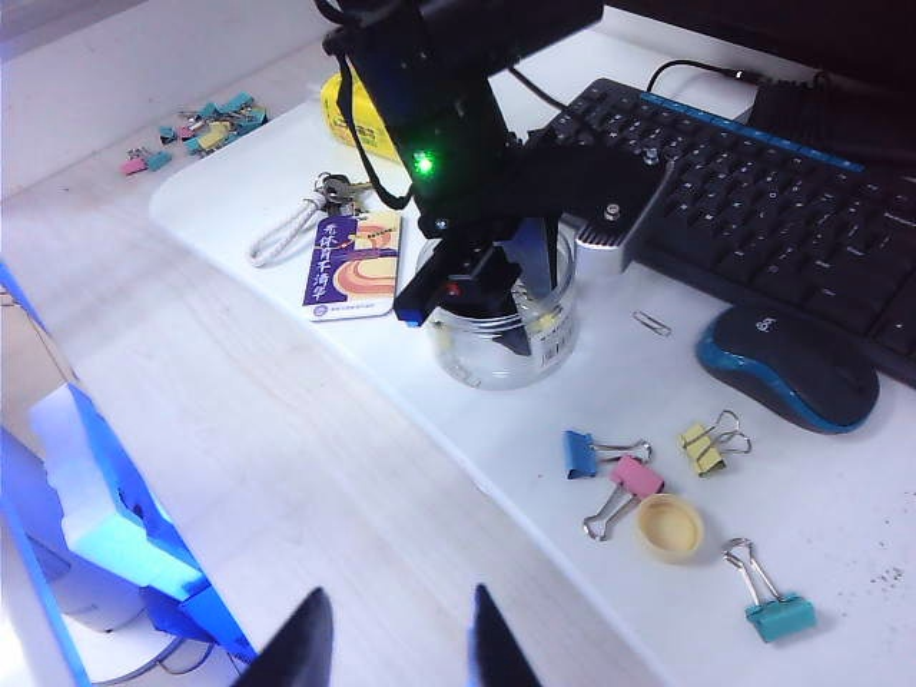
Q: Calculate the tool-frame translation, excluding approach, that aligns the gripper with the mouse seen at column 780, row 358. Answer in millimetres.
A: right 176 millimetres; down 113 millimetres
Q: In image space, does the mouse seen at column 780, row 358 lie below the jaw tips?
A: no
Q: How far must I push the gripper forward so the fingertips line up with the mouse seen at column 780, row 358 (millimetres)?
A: ~242 millimetres
